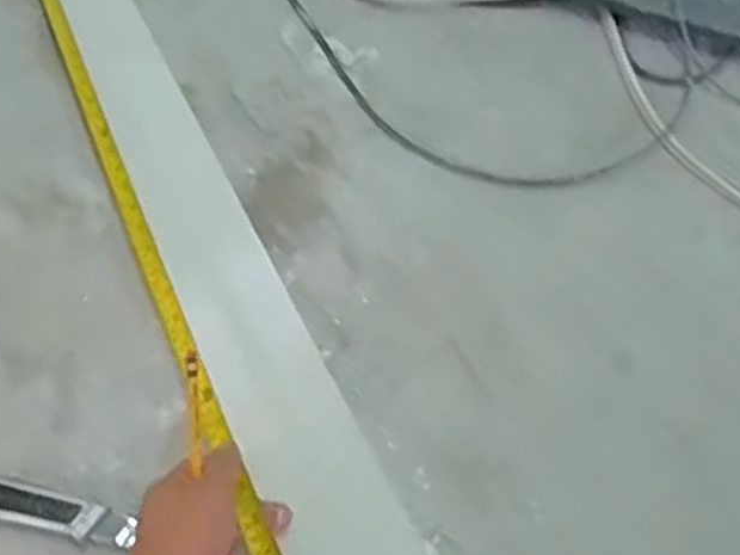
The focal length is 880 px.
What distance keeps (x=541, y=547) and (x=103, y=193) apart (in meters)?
0.468

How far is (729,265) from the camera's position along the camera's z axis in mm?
745

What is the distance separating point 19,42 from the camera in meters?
0.886

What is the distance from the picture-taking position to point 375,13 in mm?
934

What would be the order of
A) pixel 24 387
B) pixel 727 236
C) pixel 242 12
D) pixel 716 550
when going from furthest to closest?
1. pixel 242 12
2. pixel 727 236
3. pixel 24 387
4. pixel 716 550

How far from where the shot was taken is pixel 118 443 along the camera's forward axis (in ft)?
2.178

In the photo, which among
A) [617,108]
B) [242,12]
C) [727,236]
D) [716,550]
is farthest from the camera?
[242,12]

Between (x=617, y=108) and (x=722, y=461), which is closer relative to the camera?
(x=722, y=461)

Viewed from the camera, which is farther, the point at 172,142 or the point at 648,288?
the point at 172,142

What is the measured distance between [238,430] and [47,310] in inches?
7.56

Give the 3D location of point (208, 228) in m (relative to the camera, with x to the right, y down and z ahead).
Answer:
(-0.141, -0.043, 0.764)

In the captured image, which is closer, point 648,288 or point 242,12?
point 648,288

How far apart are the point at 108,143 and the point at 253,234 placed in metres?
0.166

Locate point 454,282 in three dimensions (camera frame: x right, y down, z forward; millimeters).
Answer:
(70, 3, 744)

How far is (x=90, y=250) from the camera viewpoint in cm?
74.9

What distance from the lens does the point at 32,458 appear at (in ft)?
2.168

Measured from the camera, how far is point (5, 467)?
25.86 inches

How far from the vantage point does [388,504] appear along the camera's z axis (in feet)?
2.115

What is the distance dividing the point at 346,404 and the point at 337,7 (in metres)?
0.470

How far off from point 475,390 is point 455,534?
109 mm

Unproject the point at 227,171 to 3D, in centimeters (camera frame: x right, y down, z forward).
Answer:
(-13.2, -9.9, 81.1)

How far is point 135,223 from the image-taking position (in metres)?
0.757

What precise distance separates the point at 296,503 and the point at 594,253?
321mm
